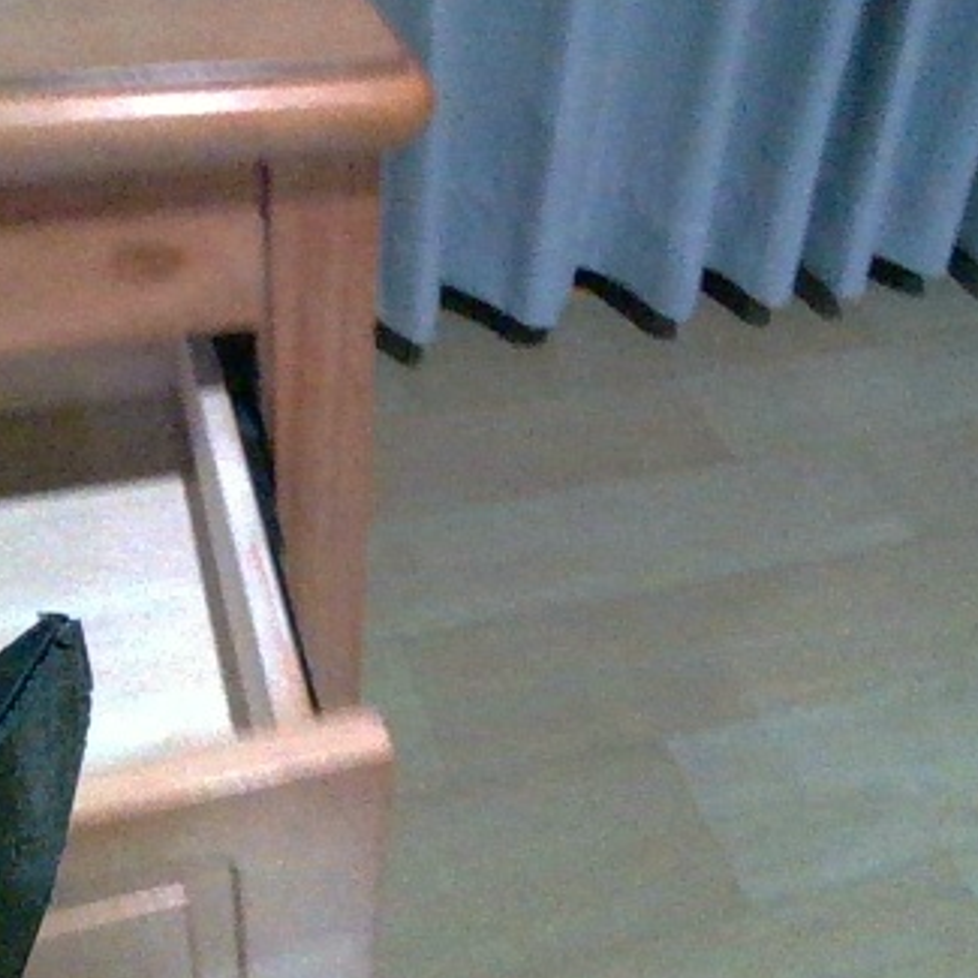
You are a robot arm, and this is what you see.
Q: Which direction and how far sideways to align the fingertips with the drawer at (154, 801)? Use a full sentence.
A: Centering the tool tip on the drawer at (154, 801) calls for a sideways translation of 8.0 cm left.
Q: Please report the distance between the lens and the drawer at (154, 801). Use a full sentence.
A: From the viewpoint of this photo, the drawer at (154, 801) is 27.2 cm away.
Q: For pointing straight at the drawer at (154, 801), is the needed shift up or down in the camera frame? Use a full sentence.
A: To point right at the drawer at (154, 801), the image-frame shift for the gripper is down.
